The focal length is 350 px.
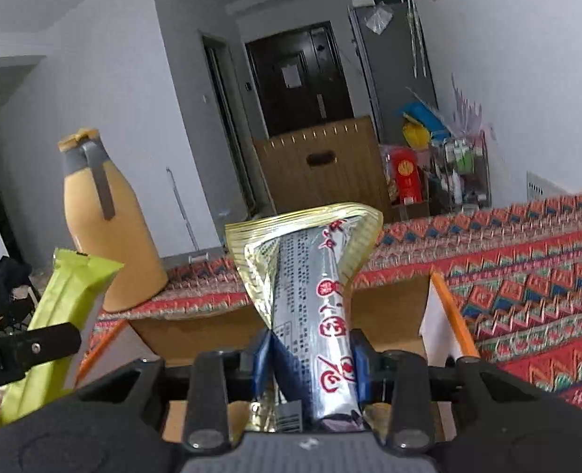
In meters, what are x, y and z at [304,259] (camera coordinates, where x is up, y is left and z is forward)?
(-0.010, -0.006, 0.152)

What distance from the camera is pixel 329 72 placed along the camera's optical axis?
4323 millimetres

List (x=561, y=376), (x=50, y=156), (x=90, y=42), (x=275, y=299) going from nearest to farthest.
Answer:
(x=275, y=299) → (x=561, y=376) → (x=90, y=42) → (x=50, y=156)

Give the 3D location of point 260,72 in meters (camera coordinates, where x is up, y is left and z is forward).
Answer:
(2.269, 0.446, 4.462)

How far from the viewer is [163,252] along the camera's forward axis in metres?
3.059

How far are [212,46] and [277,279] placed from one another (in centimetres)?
395.8

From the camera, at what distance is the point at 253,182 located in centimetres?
391.4

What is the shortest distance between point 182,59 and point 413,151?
81.96 inches

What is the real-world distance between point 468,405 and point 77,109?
3.498 meters

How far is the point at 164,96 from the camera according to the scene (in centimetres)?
252.0

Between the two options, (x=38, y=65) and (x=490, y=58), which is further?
(x=38, y=65)

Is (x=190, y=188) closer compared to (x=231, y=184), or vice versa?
(x=190, y=188)

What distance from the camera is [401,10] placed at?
2362mm

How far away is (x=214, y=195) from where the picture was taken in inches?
117.24

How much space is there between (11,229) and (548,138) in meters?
4.944

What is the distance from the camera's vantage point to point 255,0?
149.24 inches

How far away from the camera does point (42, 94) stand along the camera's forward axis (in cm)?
262.4
